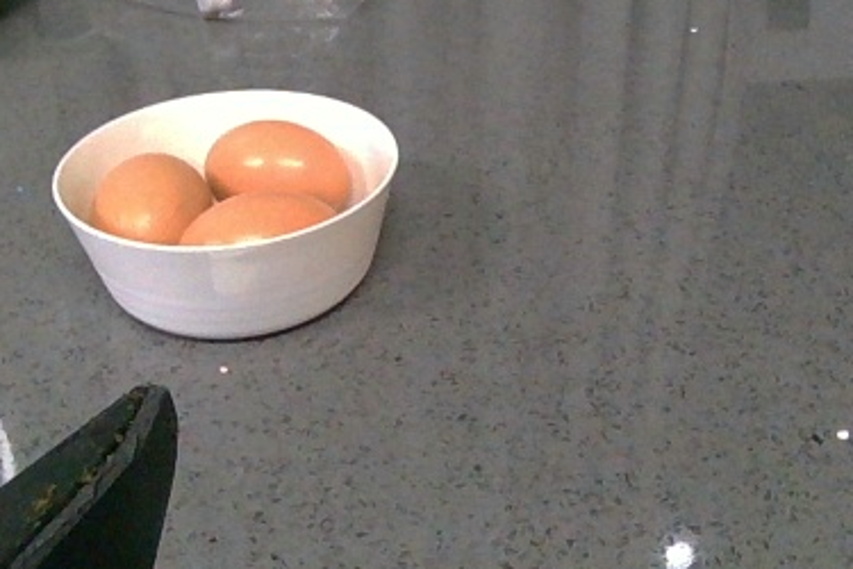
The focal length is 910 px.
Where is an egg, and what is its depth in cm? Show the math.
Location: (267, 155)
Opposite edges: (208, 155), (348, 169)
Apparent size = sqrt((348 - 208)**2 + (169 - 155)**2) = 141 px
True size ~ 5.4 cm
Depth = focal length * true size / apparent size = 910 * 5.4 / 141 = 34.9 cm
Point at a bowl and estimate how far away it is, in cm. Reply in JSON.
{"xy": [228, 292], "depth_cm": 28.9}
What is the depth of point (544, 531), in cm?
24.4
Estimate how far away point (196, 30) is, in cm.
58.6
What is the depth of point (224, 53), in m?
0.555
